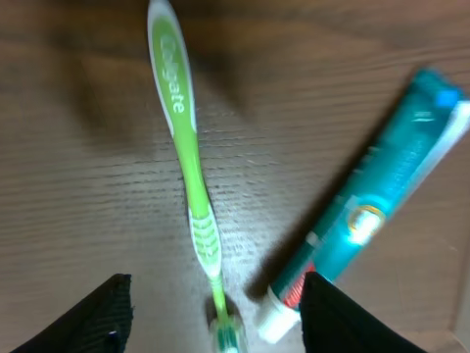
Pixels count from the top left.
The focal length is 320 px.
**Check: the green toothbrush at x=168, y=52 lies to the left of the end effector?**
Yes.

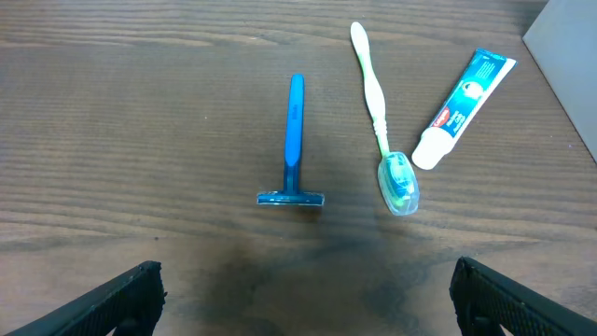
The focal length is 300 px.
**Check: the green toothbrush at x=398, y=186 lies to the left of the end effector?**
No.

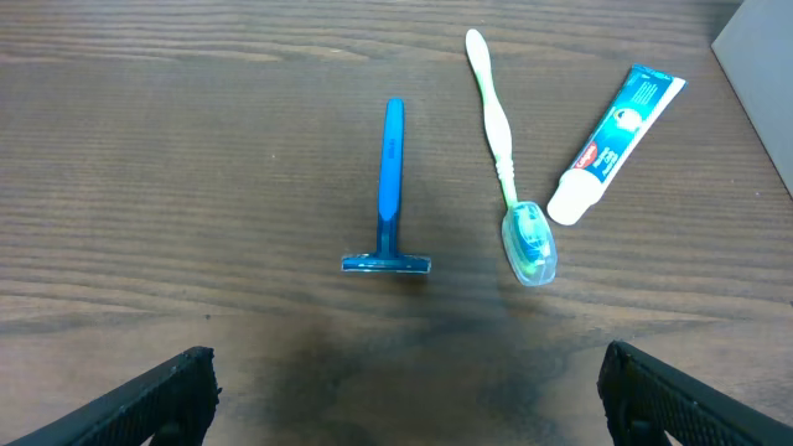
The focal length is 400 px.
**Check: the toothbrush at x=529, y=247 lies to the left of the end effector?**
No.

